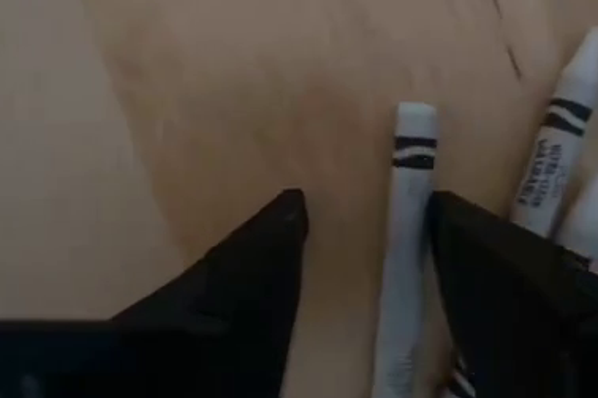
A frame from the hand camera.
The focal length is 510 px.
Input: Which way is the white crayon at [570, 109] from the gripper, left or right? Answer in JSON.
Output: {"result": "right"}
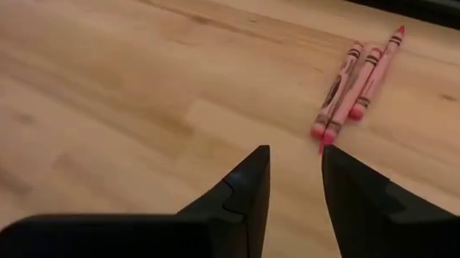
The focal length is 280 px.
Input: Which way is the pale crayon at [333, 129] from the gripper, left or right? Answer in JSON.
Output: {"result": "right"}
